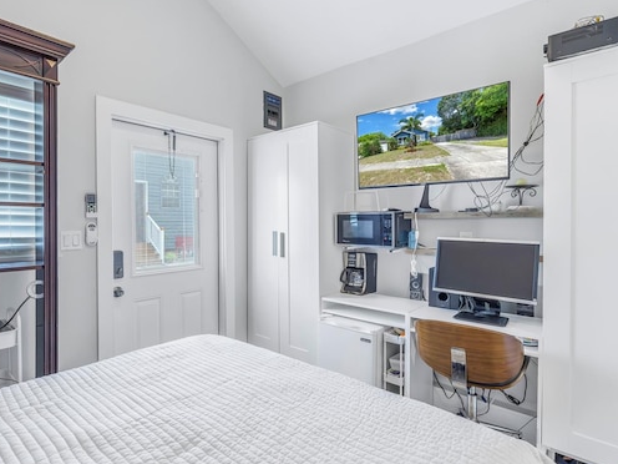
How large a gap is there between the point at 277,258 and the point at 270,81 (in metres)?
1.78

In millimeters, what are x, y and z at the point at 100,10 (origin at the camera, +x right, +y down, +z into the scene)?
(-1376, -1451, 2329)

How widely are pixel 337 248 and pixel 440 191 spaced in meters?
0.90

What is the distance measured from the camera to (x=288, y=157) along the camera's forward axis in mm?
3063

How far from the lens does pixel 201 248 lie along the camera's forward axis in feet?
10.0

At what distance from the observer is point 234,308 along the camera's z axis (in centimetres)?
321

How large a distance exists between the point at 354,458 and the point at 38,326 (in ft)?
5.78

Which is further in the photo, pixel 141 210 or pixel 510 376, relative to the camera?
pixel 141 210

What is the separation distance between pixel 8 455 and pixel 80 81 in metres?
2.14

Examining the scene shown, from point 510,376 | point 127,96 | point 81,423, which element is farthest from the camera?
point 127,96

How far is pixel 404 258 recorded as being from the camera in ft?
9.56

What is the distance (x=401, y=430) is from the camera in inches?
43.2

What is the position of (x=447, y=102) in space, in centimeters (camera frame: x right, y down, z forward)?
(97, -91, 269)

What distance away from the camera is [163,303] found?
2.77 meters

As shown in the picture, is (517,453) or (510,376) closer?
(517,453)

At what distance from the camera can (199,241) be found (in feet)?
10.00

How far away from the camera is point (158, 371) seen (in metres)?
1.47

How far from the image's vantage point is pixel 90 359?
2.28m

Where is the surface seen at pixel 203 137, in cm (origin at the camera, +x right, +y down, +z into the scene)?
(-90, -79, 304)

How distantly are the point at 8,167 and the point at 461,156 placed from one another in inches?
109

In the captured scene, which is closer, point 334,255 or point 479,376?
point 479,376

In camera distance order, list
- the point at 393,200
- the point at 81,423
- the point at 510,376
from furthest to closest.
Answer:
the point at 393,200 → the point at 510,376 → the point at 81,423

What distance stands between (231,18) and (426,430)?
333 centimetres
